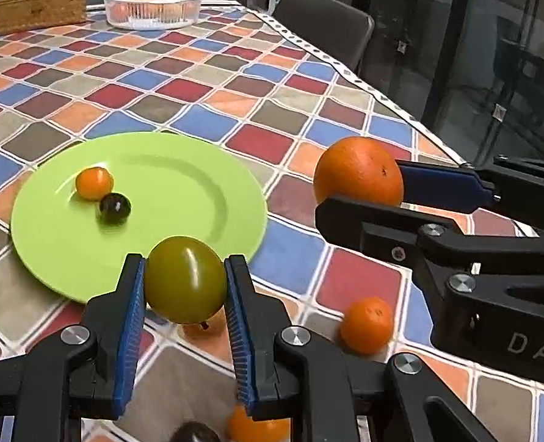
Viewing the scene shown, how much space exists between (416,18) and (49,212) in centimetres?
175.6

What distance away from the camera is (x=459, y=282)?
0.286ft

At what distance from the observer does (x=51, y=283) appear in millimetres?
225

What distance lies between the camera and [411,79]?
5.388 feet

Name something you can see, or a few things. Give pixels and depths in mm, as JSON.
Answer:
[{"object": "white basket", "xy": [152, 6], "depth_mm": 721}, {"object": "wicker box", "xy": [38, 7], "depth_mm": 681}, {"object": "green plum", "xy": [184, 279], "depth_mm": 105}, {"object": "green plate", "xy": [189, 183], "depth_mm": 354}, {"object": "small orange fruit", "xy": [93, 181], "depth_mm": 298}, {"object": "dark plum", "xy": [114, 209], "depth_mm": 286}]

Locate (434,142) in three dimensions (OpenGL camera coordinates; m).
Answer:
(0.244, 0.105, -0.510)

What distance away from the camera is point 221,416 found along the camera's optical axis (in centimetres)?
20.9

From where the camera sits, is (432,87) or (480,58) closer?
(480,58)

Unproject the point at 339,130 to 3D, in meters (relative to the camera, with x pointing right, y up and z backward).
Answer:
(0.094, 0.120, -0.498)

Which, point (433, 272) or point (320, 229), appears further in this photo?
point (320, 229)

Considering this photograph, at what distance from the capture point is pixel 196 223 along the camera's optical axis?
318 mm

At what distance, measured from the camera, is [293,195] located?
37.7 centimetres

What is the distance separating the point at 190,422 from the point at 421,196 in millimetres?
167

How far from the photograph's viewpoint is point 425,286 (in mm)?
103

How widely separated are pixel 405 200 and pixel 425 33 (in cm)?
167.1

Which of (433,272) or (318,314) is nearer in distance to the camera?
(433,272)

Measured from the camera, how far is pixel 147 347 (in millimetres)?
232

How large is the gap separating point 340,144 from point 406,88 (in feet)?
5.816
